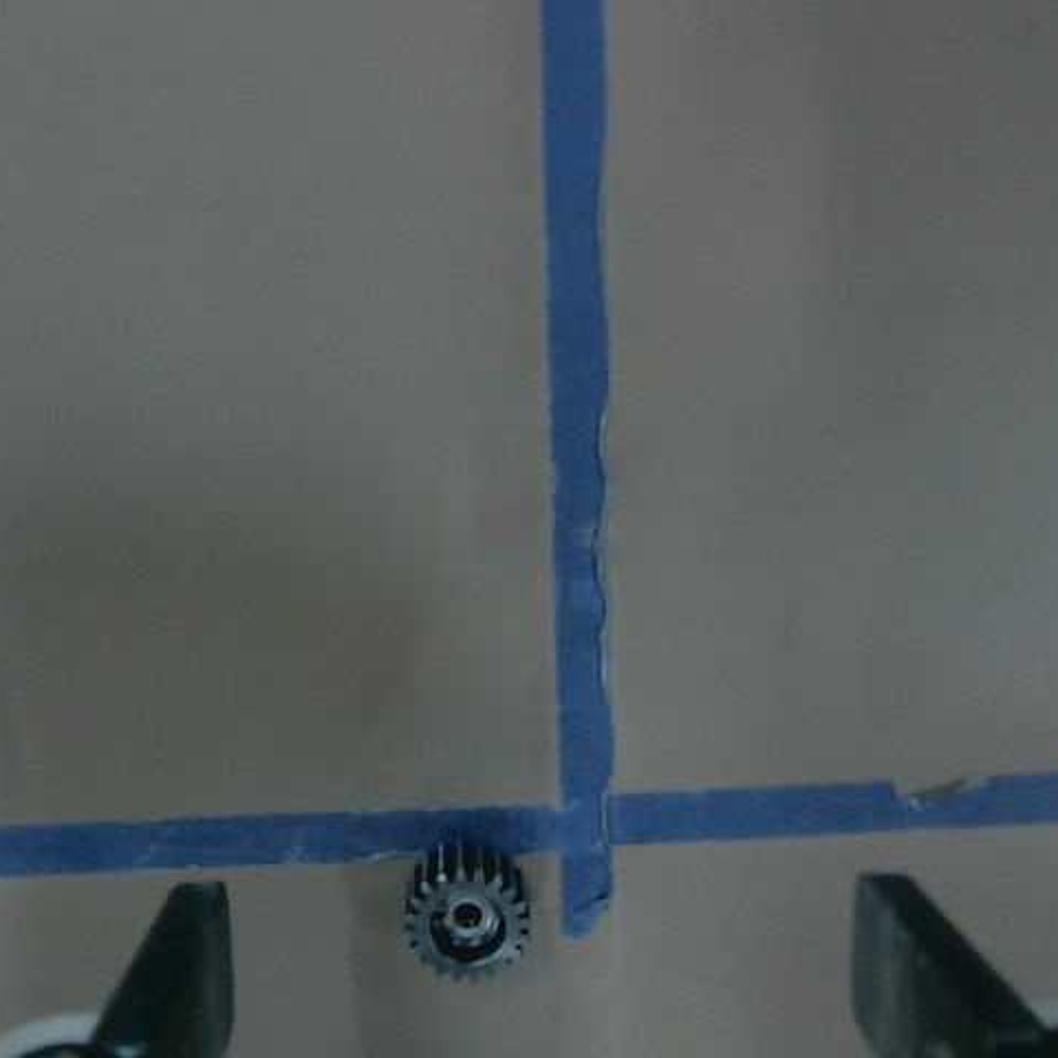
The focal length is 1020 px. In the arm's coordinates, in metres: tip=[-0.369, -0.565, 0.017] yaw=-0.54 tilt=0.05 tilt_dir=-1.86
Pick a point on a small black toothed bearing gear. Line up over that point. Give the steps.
Small black toothed bearing gear: at (466, 918)
Going straight down, the gripper lands at: (523, 829)
Error right in the picture: about -0.010 m
Error up in the picture: about -0.014 m
Picture right, in the arm's axes = (cos(yaw), sin(yaw)) = (cos(-0.54), sin(-0.54)) = (0.858, -0.514)
Picture up, in the arm's axes = (-sin(yaw), cos(yaw)) = (0.514, 0.858)
Move = error right * picture right + error up * picture up = -0.010 * (0.858, -0.514) + (-0.014) * (0.514, 0.858) = (-0.016, -0.007) m
Target = tip + move = (-0.369, -0.565) + (-0.016, -0.007) = (-0.385, -0.572) m
Length of the move = sqrt((-0.016)^2 + (-0.007)^2) = 0.017 m
Lined up before the move (within 0.02 m)? 0.017 < 0.02, so yes
